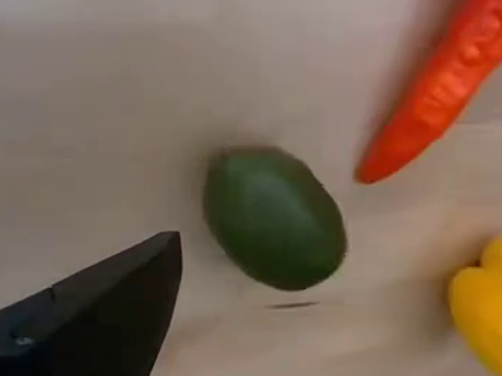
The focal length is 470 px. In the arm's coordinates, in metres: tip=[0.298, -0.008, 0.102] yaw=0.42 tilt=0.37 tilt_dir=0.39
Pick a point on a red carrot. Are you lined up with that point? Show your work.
Red carrot: pixel (478, 46)
Spot straight below the gripper: (217, 131)
Error right in the image ≈ 0.113 m
Error up in the image ≈ 0.036 m
Image right, in the arm's axes = (cos(yaw), sin(yaw)) = (cos(0.42), sin(0.42)) = (0.913, 0.408)
Image up, in the arm's axes = (-sin(yaw), cos(yaw)) = (-0.408, 0.913)
Move = error right * image right + error up * image up = 0.113 * (0.913, 0.408) + 0.036 * (-0.408, 0.913) = (0.088, 0.079) m
Goal = tip + move = (0.298, -0.008) + (0.088, 0.079) = (0.386, 0.071) m
Distance to move = sqrt(0.088^2 + 0.079^2) = 0.118 m
Lined up (within 0.02 m)? 0.118 >= 0.02, so no
